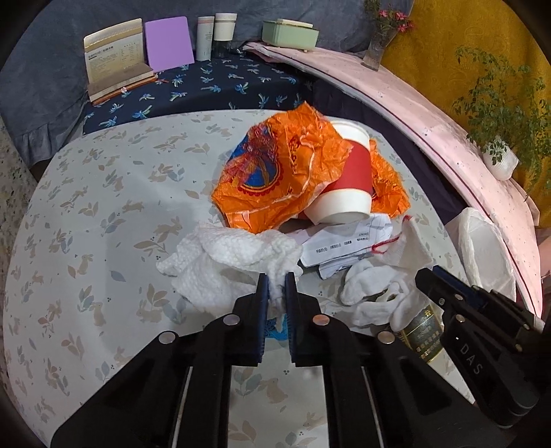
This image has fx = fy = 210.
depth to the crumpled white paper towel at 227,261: 14 centimetres
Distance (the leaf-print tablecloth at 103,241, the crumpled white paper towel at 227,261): 14 centimetres
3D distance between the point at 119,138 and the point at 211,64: 51 centimetres
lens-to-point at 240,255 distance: 14 centimetres
